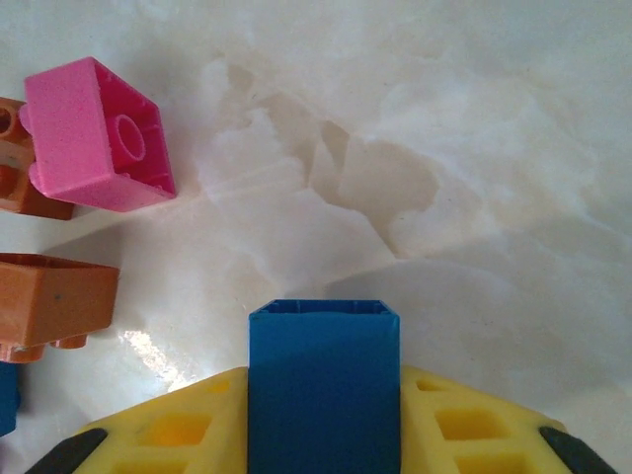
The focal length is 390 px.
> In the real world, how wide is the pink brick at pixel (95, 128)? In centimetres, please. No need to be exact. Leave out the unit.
4
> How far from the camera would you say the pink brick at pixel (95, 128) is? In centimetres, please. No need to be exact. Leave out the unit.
9
